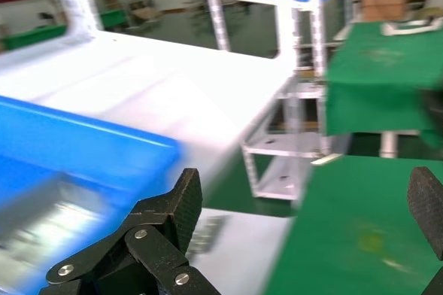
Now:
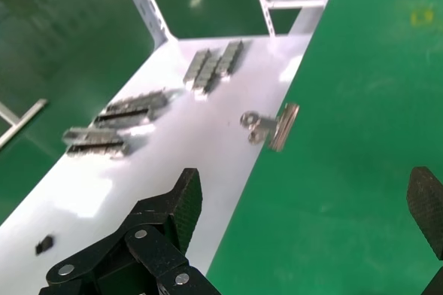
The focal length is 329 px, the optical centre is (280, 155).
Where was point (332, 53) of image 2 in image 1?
[302, 273]
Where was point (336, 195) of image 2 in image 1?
out of view
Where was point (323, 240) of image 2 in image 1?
out of view
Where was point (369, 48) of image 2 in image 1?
[333, 273]
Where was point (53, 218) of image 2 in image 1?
out of view
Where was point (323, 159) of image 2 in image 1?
out of view
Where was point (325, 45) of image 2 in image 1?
[296, 262]
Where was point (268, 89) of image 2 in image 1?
[241, 276]
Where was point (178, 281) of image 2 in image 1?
on the gripper
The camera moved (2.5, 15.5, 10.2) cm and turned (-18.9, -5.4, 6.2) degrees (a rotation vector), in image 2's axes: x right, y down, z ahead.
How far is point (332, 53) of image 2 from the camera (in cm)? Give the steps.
Match in image 1: (302, 273)
Lens distortion: small
Corrected for the turn = (302, 273) rotated by (18.9, 5.4, -6.2) degrees = (338, 156)
Disparity in y = 156 − 53 = 103 px
Pixels from centre = 156 − 155 = 1 px
Depth = (focal length × move down − pixels from centre × move ahead) ÷ disparity = (329 × 15.5 − 1 × 10.2) ÷ 103 = (5099.5 − 10.2) ÷ 103 = 5089.3 ÷ 103 = 49.4 cm
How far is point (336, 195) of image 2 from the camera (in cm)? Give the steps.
Match in image 1: out of view, so can't triangulate
Depth by eye ≈ 33.6 cm
